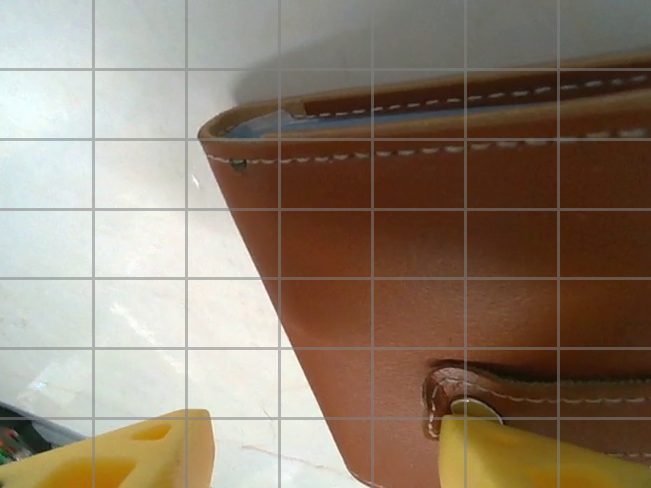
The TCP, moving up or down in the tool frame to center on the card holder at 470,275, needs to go 0.039m up.
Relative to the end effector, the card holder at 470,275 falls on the right.
